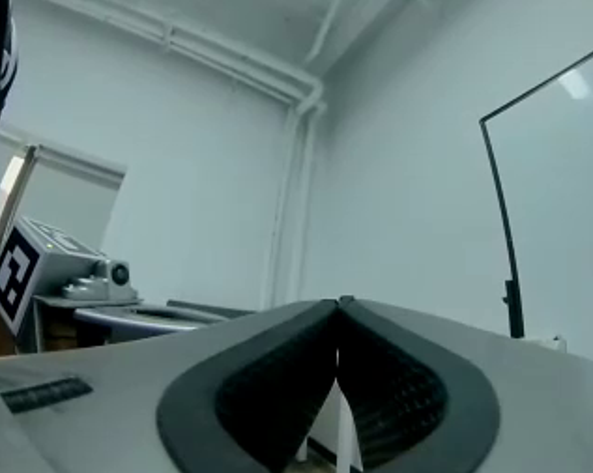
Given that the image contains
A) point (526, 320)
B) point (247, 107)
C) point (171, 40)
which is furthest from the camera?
point (247, 107)

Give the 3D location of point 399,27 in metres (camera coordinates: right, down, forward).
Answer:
(0.791, -1.638, 1.722)

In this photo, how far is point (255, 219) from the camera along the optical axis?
205.2 centimetres

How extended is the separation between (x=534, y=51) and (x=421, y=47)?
87.0 cm

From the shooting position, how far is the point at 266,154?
7.086 feet

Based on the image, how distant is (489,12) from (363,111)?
1183 millimetres

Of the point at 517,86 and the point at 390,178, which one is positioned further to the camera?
the point at 390,178

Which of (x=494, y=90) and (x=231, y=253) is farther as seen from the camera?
(x=231, y=253)

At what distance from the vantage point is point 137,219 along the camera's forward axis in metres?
1.744

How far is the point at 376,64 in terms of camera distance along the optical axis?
1.950 metres

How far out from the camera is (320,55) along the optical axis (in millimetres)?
2227

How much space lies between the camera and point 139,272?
5.625 feet

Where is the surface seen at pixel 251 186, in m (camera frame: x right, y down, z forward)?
(-0.335, -0.362, 2.076)

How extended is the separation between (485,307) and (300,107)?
196.0cm

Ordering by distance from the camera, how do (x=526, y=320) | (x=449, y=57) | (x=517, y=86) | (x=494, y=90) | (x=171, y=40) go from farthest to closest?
(x=171, y=40)
(x=449, y=57)
(x=494, y=90)
(x=517, y=86)
(x=526, y=320)

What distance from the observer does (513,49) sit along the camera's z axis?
883 mm

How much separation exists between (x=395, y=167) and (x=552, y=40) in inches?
43.11

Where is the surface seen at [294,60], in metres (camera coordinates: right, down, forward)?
(-0.061, -1.608, 2.285)

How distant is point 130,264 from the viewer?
169.5 centimetres

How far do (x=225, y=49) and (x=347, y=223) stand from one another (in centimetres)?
163.8

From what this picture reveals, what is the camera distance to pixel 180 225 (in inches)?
72.98

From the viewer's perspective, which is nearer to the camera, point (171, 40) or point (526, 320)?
point (526, 320)

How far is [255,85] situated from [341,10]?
1015 millimetres
